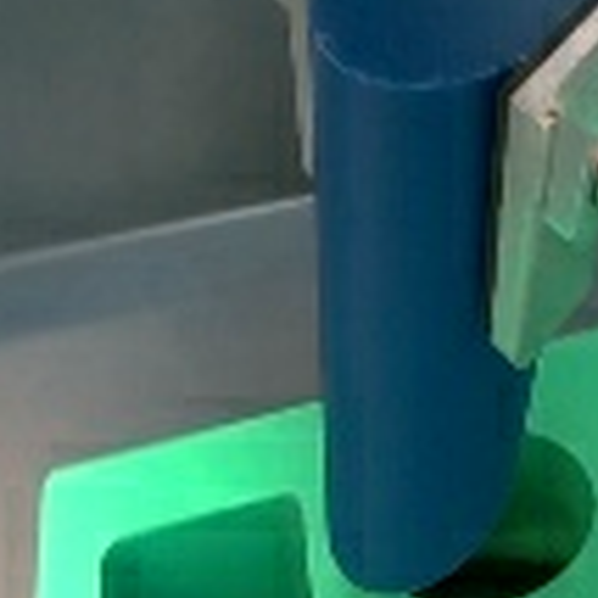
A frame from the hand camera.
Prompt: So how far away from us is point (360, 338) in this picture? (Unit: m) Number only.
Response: 0.147

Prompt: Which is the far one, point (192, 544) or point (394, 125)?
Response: point (192, 544)

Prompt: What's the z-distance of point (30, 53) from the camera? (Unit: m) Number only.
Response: 0.336

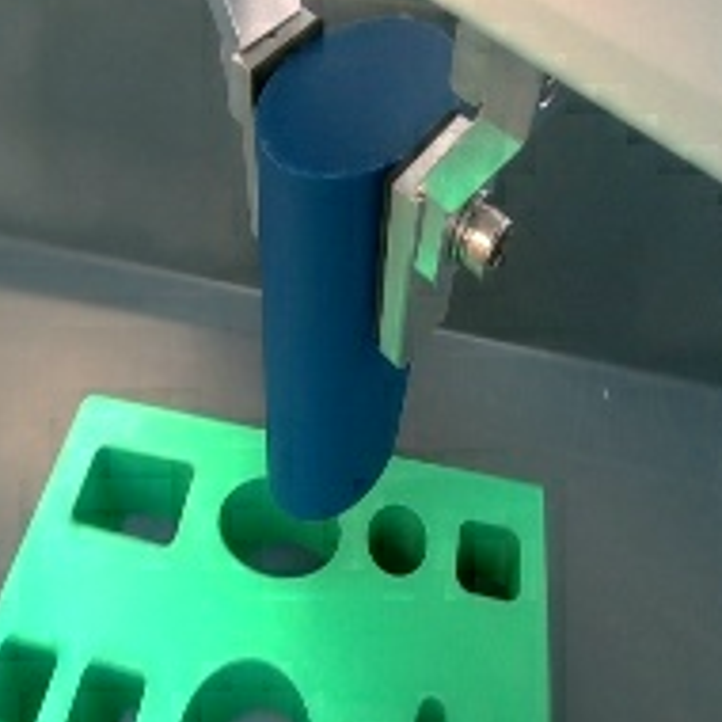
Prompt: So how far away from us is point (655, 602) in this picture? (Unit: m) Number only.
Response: 0.305

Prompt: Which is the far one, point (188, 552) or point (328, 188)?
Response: point (188, 552)

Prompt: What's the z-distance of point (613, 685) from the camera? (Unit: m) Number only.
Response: 0.283

